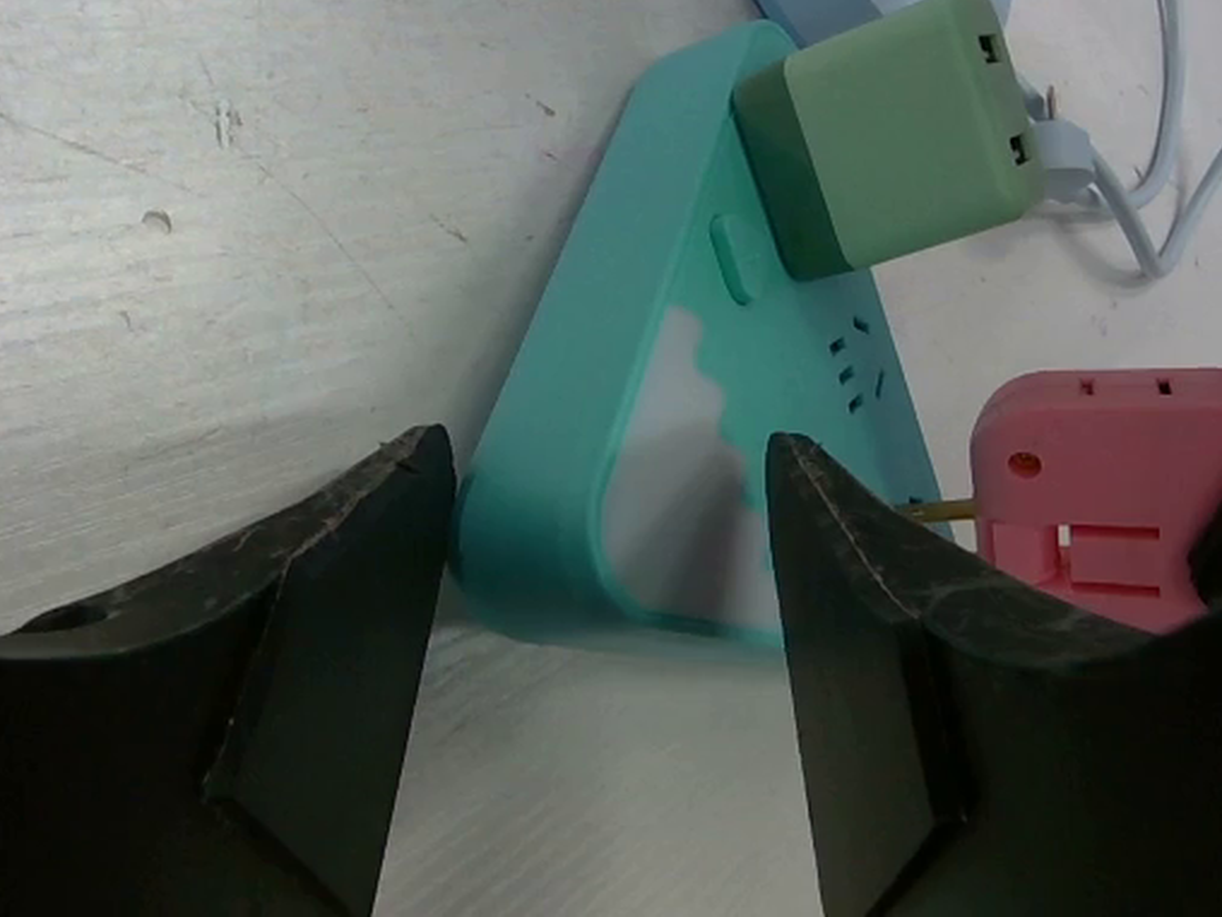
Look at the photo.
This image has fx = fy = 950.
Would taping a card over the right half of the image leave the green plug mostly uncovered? No.
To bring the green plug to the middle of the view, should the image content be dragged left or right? Left.
